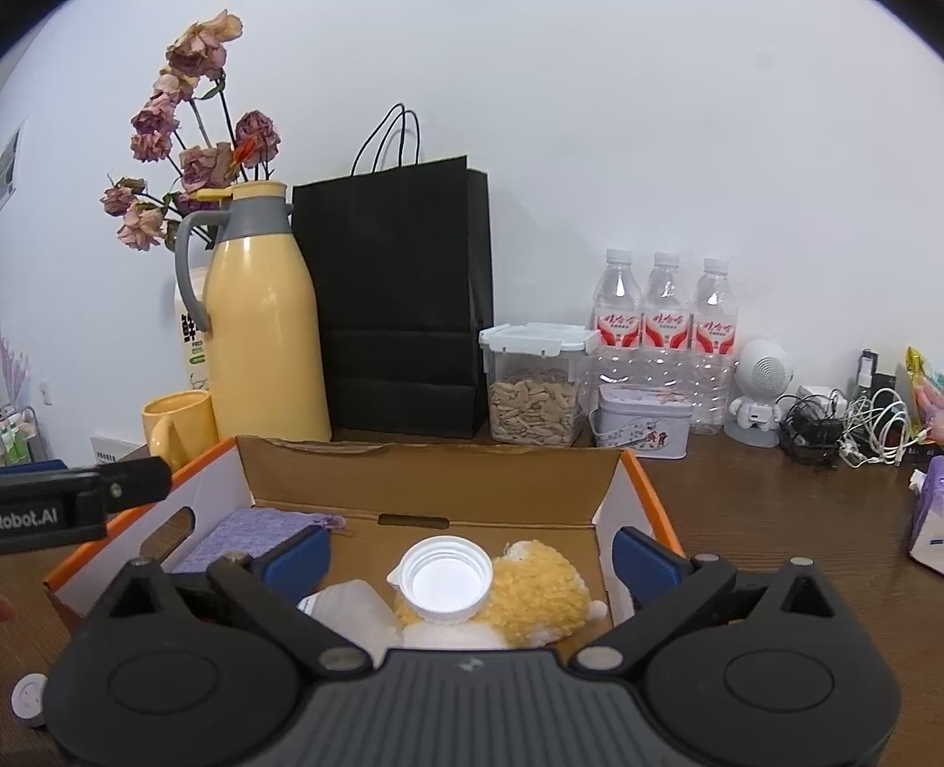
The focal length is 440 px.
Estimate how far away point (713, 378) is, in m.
0.49
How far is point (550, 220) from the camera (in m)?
0.53
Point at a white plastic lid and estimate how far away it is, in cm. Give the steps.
Location: (542, 339)
Endpoints: (479, 336), (599, 342)
Apparent size = sqrt((599 - 479)^2 + (342 - 336)^2) = 120 px
Actual size ≈ 13.3 cm
Distance = focal length * actual size / apparent size = 440 * 13.3 / 120 = 48.8 cm
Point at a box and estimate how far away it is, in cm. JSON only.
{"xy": [496, 496], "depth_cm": 33.8}
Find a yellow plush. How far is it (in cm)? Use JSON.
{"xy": [538, 597], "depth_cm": 20.3}
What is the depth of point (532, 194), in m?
0.52
